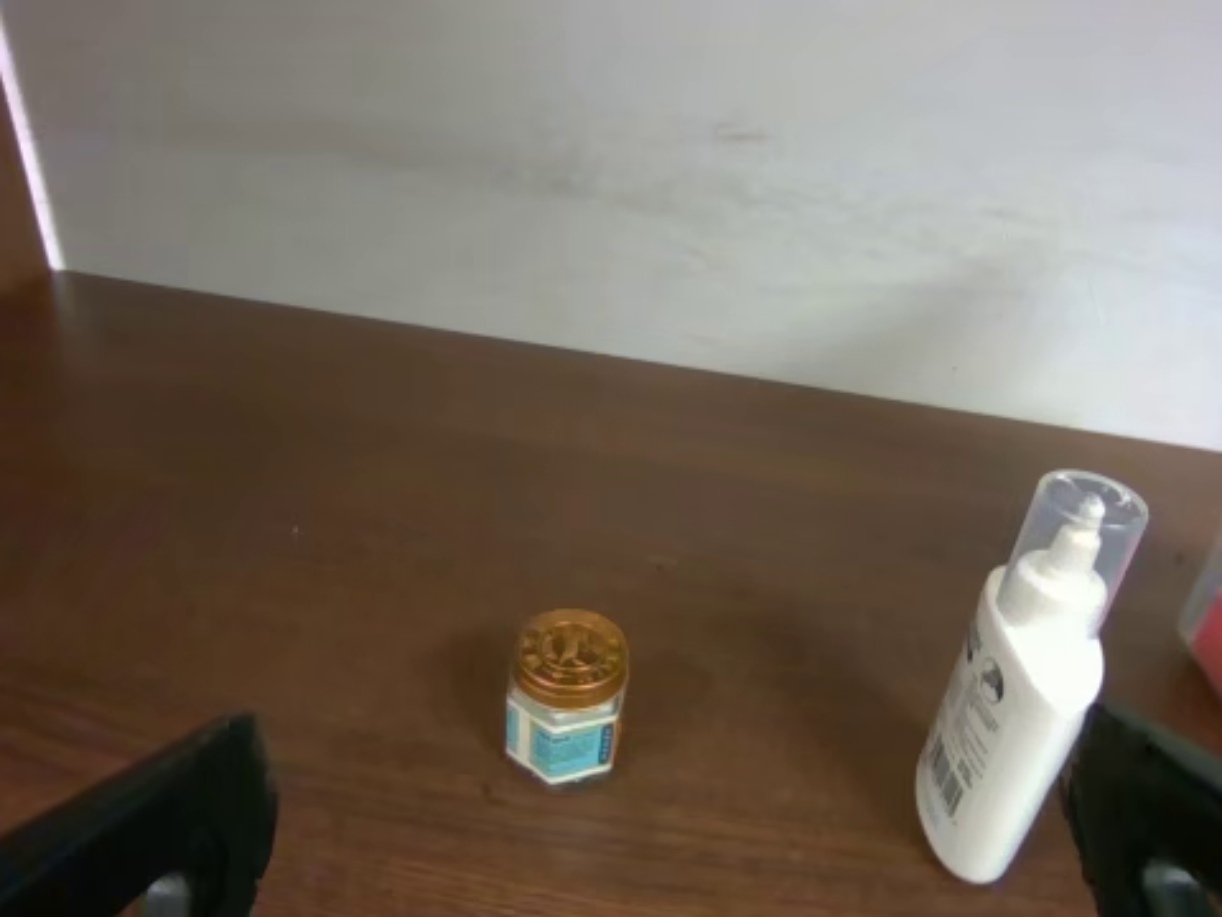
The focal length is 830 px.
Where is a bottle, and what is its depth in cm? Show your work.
Position in the image: (1024, 686)
Endpoints: (962, 651), (1093, 700)
Size in the image = √((1093 − 962)² + (700 − 651)²) = 140 px
Physical size ≈ 4.0 cm
Distance from the camera = focal length × physical size ÷ size in the image = 830 × 4.0 ÷ 140 = 23.7 cm
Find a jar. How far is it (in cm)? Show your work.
Position in the image: (571, 658)
Endpoints: (554, 784), (578, 610)
Size in the image = √((578 − 554)² + (784 − 610)²) = 176 px
Physical size ≈ 6.0 cm
Distance from the camera = focal length × physical size ÷ size in the image = 830 × 6.0 ÷ 176 = 28.3 cm
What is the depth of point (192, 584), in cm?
36.2
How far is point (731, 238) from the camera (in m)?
0.594
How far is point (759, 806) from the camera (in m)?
0.296
